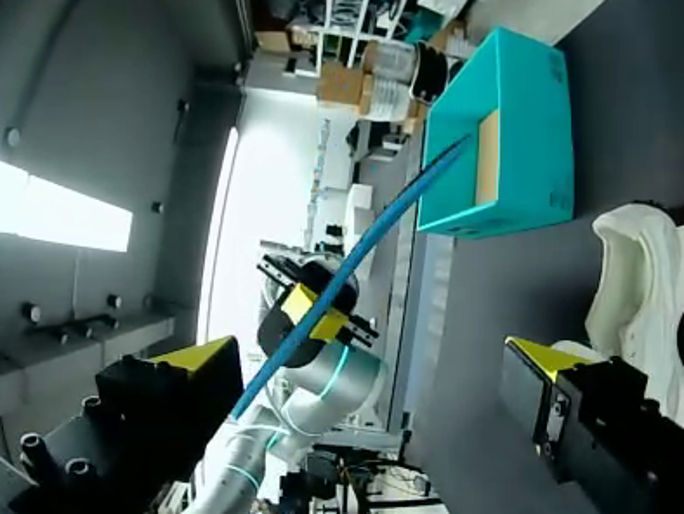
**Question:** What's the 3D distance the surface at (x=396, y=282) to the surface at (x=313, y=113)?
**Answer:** about 4.04m

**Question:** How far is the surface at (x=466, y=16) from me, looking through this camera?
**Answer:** about 2.90m

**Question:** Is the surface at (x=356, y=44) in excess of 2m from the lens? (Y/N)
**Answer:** Y

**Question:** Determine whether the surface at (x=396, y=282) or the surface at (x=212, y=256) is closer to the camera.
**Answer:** the surface at (x=396, y=282)

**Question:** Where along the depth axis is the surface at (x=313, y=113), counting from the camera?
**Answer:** about 4.90m

